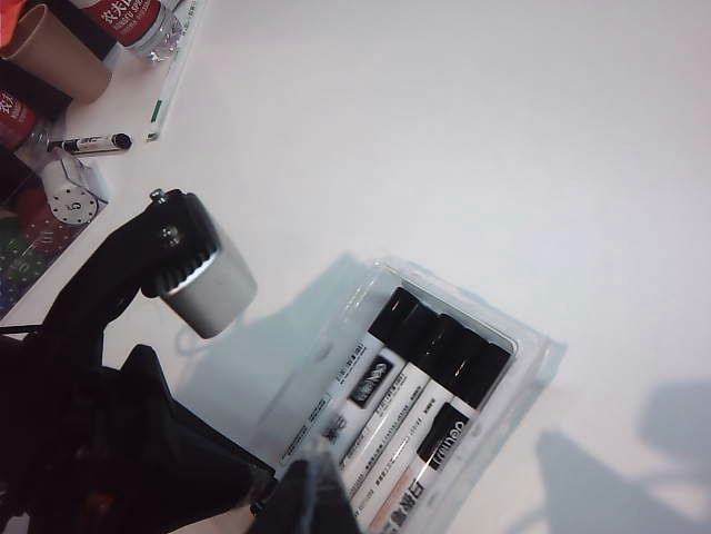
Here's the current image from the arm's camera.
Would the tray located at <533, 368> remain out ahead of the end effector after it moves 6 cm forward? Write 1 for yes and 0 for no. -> 1
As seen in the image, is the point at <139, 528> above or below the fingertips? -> below
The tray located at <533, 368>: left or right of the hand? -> right
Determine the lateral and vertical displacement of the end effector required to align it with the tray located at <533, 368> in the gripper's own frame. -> right: 8.3 cm / down: 7.4 cm
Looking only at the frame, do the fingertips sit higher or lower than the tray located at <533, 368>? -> lower
